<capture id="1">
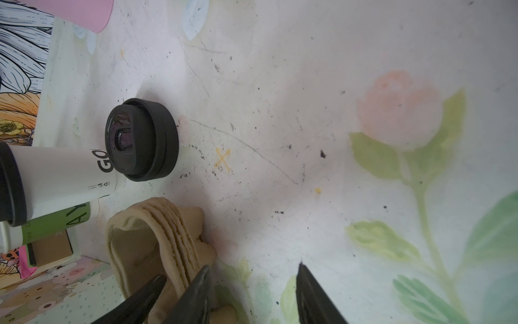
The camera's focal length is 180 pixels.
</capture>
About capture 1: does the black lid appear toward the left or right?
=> left
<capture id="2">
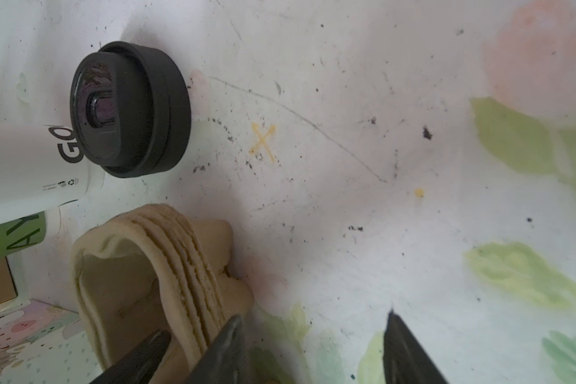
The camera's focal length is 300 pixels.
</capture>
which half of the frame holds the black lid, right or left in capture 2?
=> left
